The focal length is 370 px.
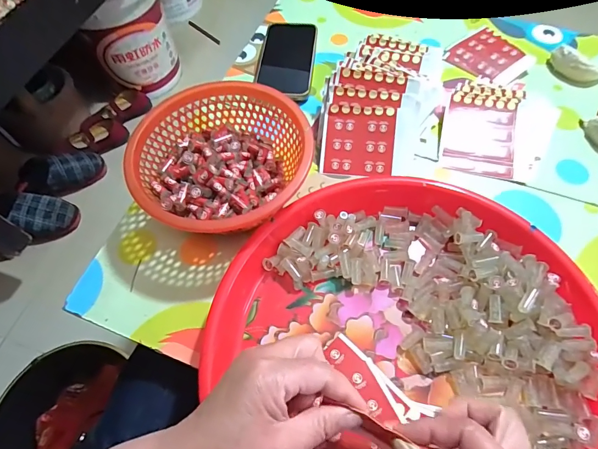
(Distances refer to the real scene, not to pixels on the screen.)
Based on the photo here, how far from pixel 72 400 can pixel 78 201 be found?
60.1cm

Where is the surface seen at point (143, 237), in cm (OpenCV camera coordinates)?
(-16.6, 1.4, 39.4)

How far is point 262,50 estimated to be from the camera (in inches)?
20.52

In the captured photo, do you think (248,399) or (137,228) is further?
(137,228)

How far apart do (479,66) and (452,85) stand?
0.076 m

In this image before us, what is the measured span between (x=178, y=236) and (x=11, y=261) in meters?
0.894

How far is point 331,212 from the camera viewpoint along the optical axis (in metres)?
0.378

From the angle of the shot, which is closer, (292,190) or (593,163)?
(292,190)

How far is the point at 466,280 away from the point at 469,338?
0.054 m

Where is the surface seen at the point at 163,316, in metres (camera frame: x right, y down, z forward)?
(-0.129, 0.087, 0.351)

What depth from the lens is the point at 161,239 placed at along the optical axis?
1.277 feet

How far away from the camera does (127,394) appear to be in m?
0.368

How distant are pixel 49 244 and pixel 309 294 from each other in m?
0.983

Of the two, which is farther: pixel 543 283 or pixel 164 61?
pixel 164 61

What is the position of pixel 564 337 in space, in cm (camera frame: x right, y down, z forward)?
(22.0, 9.3, 30.5)

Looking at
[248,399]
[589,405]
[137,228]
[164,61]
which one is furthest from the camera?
[164,61]

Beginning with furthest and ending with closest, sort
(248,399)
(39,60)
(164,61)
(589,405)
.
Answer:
(164,61) > (39,60) > (589,405) > (248,399)

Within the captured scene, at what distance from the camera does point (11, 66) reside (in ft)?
2.296

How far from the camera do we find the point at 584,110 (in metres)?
0.461

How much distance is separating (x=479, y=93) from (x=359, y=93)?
0.508ft

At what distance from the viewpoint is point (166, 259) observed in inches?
14.99

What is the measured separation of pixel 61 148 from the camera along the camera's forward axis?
3.634ft

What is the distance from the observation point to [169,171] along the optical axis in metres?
0.375
